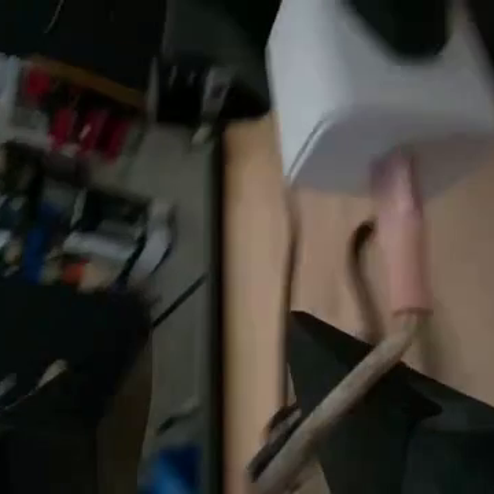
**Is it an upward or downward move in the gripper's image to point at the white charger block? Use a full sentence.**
To be aimed dead at the white charger block, I should move in my camera view up.

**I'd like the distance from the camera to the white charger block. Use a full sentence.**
Measured from the camera, the white charger block is 8.2 centimetres away.

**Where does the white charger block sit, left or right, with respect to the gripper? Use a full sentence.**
In this image, the white charger block sits on the gripper's right.

